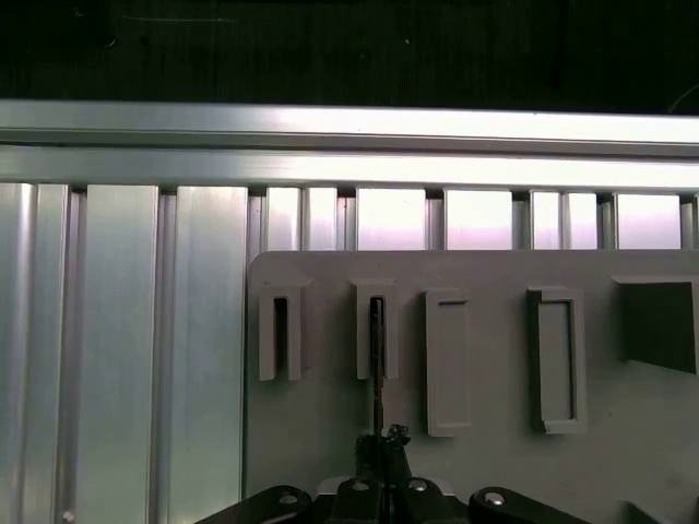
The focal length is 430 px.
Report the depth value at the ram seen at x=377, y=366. I'd say 168 mm.
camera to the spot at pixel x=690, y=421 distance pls I'd say 187 mm.
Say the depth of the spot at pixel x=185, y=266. Somewhere near 188 mm.
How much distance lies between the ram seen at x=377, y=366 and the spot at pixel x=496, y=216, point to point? Best guess: 87 mm.
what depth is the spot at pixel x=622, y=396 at About 187 mm from the camera.
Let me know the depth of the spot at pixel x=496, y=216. 194 mm, roughly.
